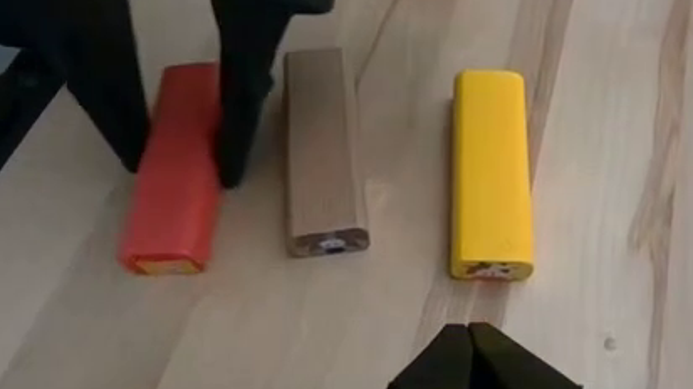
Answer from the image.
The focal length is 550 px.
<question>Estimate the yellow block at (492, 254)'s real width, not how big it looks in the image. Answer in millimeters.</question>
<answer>Approximately 23 mm.</answer>
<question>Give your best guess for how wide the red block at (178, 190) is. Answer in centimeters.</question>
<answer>Approximately 2.4 cm.</answer>
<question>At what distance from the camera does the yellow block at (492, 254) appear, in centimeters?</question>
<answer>Approximately 16.0 cm.</answer>
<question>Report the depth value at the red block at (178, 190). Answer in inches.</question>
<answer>Approximately 6.7 in.</answer>
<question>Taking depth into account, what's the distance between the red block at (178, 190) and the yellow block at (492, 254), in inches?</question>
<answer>Approximately 3.9 in.</answer>
